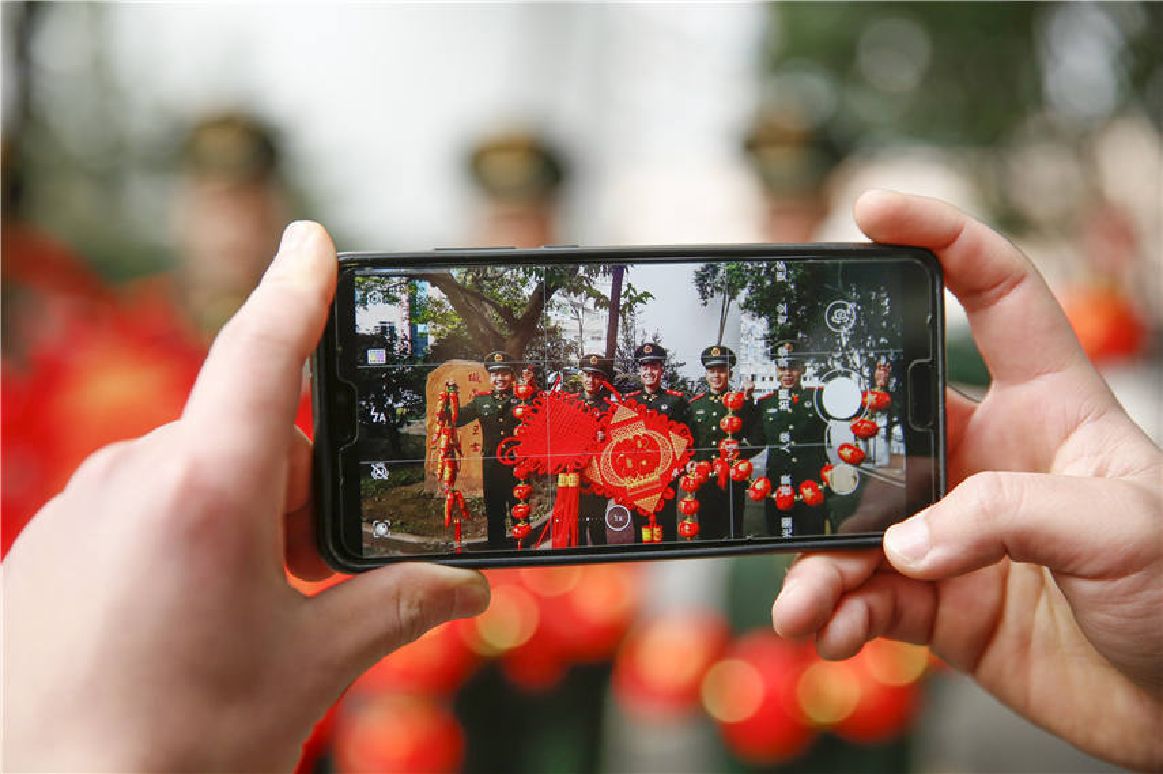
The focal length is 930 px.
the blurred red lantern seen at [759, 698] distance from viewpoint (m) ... 1.901
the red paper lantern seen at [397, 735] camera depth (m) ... 1.838
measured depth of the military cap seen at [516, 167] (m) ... 2.657
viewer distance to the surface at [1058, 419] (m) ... 1.142
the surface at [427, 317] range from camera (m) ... 1.083
